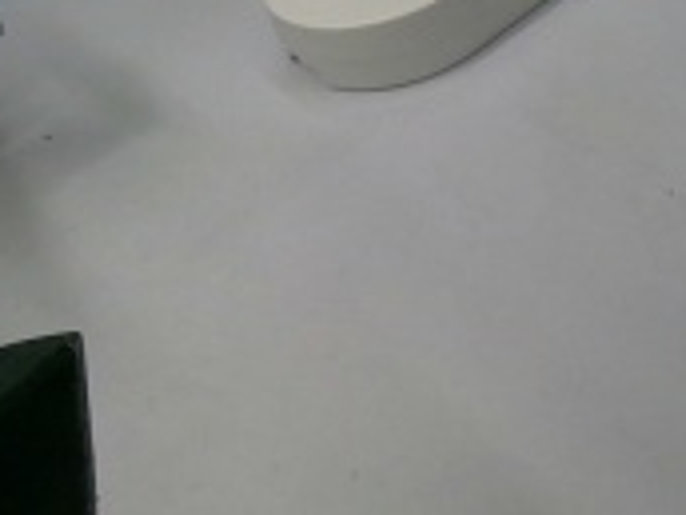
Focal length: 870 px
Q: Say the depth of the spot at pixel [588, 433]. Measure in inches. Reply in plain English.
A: The camera is separated from the spot at pixel [588, 433] by 8.5 in.
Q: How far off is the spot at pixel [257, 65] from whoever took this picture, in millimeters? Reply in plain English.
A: The camera is separated from the spot at pixel [257, 65] by 372 mm.
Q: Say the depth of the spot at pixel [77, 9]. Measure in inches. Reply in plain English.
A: The estimated depth of the spot at pixel [77, 9] from the camera is 18.0 in.
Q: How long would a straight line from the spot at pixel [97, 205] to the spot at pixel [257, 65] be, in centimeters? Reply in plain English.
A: As the crow flies, the spot at pixel [97, 205] to the spot at pixel [257, 65] is 8.8 cm.
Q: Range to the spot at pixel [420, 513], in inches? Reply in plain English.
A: In this image, the depth of the spot at pixel [420, 513] is roughly 8.6 in.
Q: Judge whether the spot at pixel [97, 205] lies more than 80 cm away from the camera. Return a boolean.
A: False
